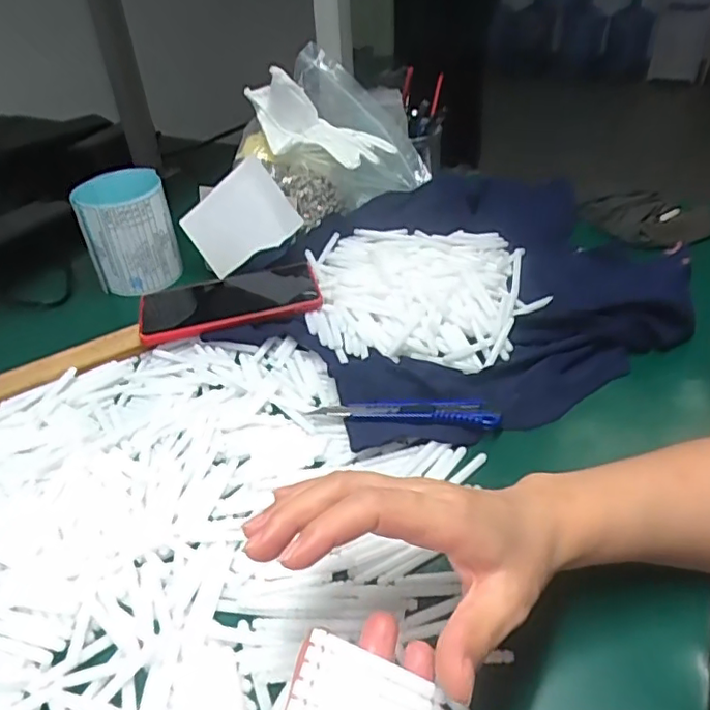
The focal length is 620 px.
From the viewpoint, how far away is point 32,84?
100.2 centimetres

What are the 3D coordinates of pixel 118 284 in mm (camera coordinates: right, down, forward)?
(-243, -73, 634)

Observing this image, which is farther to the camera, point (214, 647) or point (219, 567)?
point (219, 567)

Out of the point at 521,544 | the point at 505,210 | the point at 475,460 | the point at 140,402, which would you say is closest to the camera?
the point at 521,544

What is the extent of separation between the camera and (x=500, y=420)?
17.68 inches

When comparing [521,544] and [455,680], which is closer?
[455,680]

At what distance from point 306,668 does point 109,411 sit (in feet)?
1.04

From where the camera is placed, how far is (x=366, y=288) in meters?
0.57

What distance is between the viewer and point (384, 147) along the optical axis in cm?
64.6

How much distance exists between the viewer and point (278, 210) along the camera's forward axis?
612 millimetres

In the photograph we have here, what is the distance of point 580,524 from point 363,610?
0.13m

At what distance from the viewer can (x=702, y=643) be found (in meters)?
0.32

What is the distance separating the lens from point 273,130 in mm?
648

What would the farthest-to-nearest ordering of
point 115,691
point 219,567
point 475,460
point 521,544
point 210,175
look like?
point 210,175 → point 475,460 → point 219,567 → point 115,691 → point 521,544

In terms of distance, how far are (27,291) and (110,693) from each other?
1.464ft

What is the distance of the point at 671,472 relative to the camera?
1.124ft

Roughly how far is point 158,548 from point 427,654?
0.623 feet

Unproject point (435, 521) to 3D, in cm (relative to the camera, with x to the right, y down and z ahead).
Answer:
(3.4, 7.0, 25.9)

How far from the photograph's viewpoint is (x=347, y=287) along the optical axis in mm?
579

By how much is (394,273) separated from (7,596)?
15.59 inches

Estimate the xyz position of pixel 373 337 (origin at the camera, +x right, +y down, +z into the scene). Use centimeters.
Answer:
(1.6, -1.5, 53.5)

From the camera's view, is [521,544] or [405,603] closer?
[521,544]

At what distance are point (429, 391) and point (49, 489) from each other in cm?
27.5
